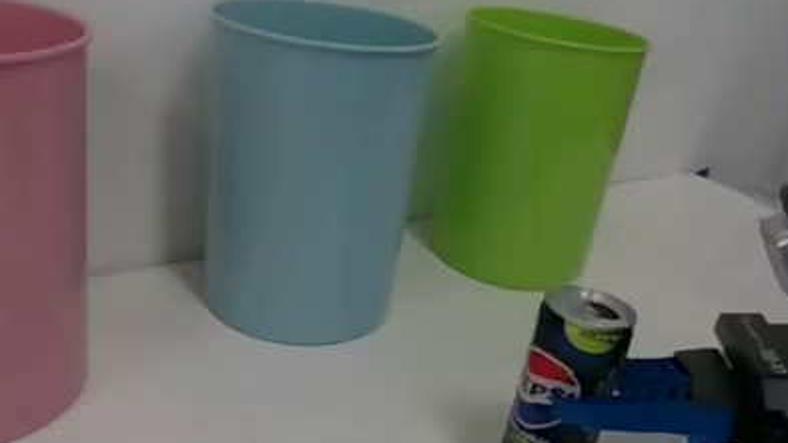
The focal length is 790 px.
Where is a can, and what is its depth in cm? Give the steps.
Pixel: (576, 345)
Opposite edges: (523, 371), (606, 395)
Size in the image = √((606 - 523)² + (395 - 371)²) = 86 px
Real size ≈ 4.4 cm
Depth = focal length × real size / size in the image = 790 × 4.4 / 86 = 40.4 cm
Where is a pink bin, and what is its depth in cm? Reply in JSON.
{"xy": [1, 109], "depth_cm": 34.6}
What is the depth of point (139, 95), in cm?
55.0
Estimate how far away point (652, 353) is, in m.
0.599
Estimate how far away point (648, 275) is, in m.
0.732
